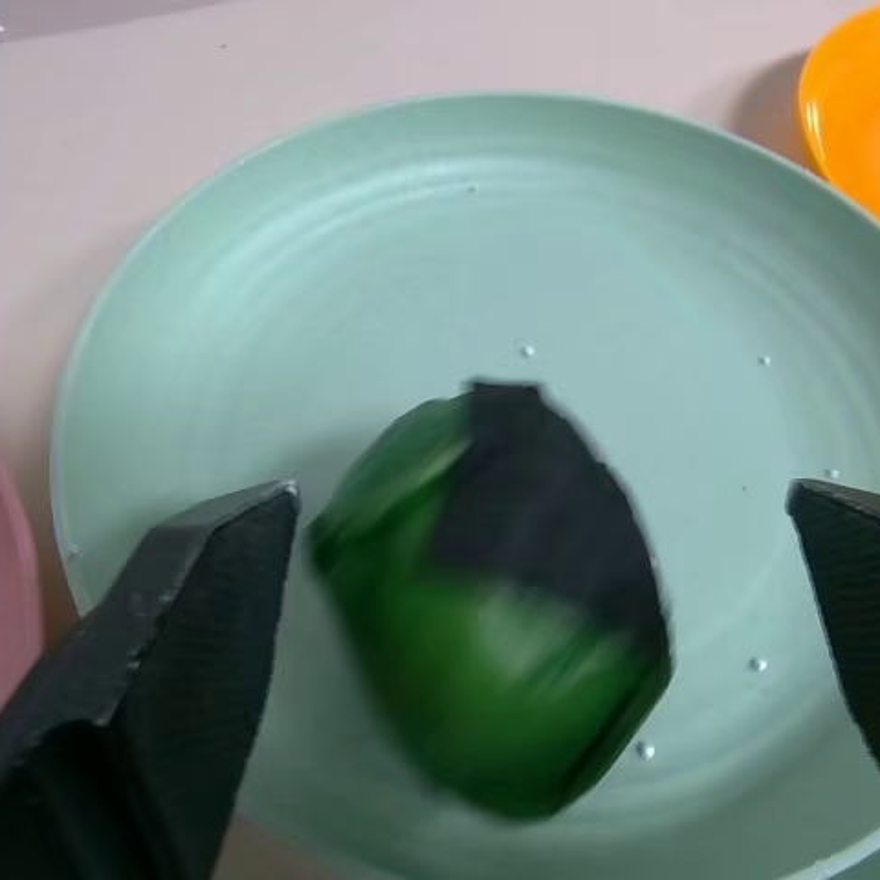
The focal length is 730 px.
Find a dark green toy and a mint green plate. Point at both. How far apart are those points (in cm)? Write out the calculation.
Dark green toy: at (481, 554), depth: about 9.5 cm
Mint green plate: at (745, 340), depth: about 18.2 cm
Offset across the image: about 7.8 cm
Depth offset = 18.2 - 9.5 = 8.7 cm
Distance = sqrt(offset across the image^2 + depth offset^2) = sqrt(7.8^2 + 8.7^2) = 11.7 cm
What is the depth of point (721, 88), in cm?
25.6
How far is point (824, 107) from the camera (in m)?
0.238
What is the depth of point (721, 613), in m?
0.142
